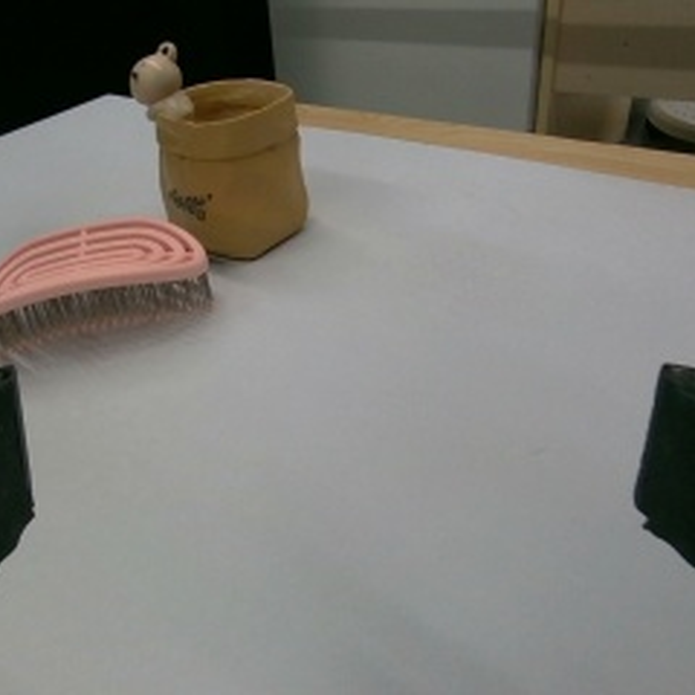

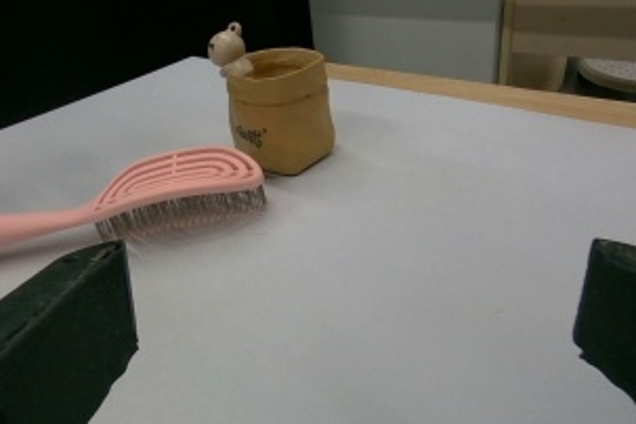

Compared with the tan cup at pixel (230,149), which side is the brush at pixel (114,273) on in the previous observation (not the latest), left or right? left
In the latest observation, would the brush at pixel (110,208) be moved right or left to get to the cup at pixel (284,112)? right
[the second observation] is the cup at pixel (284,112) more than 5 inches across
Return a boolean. false
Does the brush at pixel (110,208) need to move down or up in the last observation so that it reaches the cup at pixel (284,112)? up
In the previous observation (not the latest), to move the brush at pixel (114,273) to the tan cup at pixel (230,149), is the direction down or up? up
